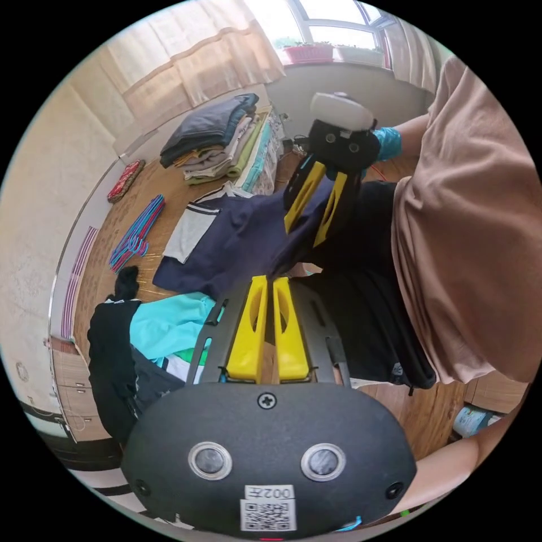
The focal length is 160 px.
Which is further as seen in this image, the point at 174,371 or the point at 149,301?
the point at 149,301

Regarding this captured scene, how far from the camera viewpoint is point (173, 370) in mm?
295

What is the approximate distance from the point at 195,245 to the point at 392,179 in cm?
158.3

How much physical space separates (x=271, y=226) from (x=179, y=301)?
1.051ft

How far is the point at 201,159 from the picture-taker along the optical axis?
502 mm

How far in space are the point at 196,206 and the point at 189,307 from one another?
0.39m

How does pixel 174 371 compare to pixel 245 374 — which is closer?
pixel 245 374

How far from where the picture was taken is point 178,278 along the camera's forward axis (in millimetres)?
443

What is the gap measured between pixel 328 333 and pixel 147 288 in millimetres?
656

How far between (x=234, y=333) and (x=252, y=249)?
33.7 cm

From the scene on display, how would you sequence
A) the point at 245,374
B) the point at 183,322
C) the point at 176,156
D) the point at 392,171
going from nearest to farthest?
1. the point at 245,374
2. the point at 183,322
3. the point at 176,156
4. the point at 392,171

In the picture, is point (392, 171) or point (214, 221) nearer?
point (214, 221)

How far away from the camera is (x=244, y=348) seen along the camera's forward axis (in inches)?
2.77

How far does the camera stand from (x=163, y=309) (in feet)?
1.33

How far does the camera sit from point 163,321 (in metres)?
0.37

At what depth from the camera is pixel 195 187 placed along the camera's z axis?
0.64 metres

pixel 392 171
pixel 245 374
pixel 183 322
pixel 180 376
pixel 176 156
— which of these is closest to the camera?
pixel 245 374

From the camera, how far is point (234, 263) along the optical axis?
1.329 ft

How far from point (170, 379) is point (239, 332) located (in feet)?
1.24

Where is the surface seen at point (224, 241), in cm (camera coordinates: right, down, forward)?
(-14.4, -10.1, 44.4)

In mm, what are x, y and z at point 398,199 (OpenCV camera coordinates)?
(211, -129, 201)

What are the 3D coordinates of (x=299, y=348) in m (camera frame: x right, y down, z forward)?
(0.012, 0.034, 0.071)

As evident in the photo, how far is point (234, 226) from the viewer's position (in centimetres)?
45.3
